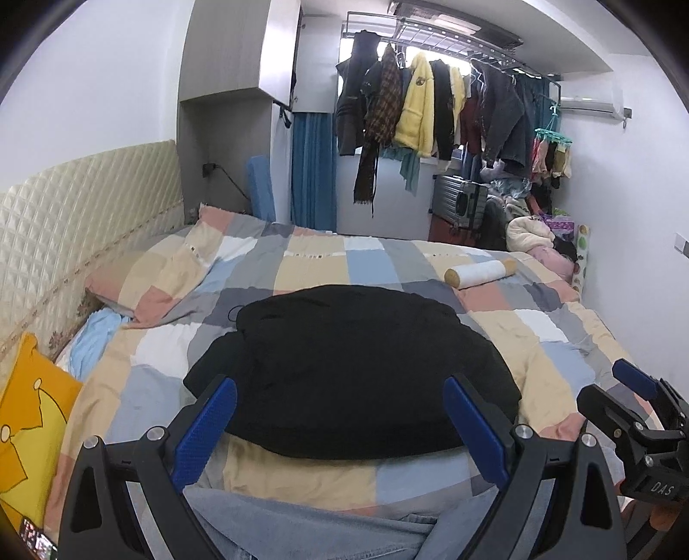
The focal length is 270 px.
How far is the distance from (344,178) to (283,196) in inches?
26.85

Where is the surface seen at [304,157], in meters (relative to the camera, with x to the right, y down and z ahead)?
(-0.322, -1.282, 2.115)

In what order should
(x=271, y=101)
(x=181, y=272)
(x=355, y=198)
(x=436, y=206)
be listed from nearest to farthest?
(x=181, y=272) < (x=271, y=101) < (x=355, y=198) < (x=436, y=206)

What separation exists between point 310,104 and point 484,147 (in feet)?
4.845

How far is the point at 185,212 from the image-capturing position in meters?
1.278

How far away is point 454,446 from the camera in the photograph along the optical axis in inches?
13.73

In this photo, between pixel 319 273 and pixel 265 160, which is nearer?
pixel 319 273

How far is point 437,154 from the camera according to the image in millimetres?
1328

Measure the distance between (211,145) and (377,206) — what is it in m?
1.667

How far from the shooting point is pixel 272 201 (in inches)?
61.43

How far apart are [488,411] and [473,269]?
90.1 cm

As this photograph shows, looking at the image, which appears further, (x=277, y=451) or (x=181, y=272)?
(x=181, y=272)

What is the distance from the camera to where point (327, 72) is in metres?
1.651

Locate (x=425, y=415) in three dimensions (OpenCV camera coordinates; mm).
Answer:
(116, 156, 326)

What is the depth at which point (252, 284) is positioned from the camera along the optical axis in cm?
79.6

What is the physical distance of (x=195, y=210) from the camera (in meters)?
1.358

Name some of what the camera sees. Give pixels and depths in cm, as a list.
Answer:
- patchwork bedspread [555, 344]: 61.3 cm
- black garment [353, 370]: 35.7 cm

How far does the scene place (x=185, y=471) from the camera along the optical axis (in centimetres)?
6.0
